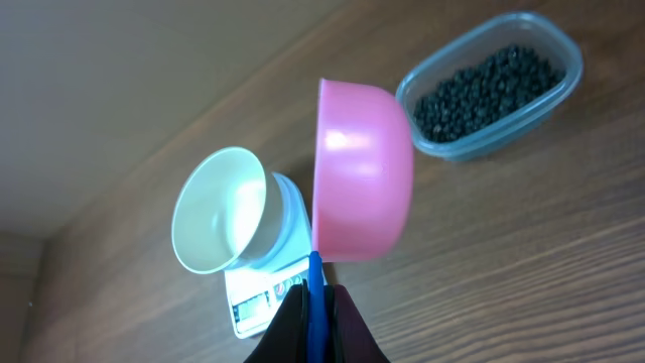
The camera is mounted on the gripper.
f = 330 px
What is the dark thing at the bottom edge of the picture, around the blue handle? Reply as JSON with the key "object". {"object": "gripper fingers"}
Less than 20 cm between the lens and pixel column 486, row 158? no
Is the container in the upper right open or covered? open
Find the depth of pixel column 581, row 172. ~31.1 cm
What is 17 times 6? 102
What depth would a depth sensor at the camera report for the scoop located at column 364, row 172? ~8.8 cm
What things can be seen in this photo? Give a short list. a kitchen scale, a white bowl, a pink scoop with a blue handle, a clear tub of dark pellets, a wooden table, gripper fingers
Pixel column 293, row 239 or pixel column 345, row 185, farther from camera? pixel column 293, row 239
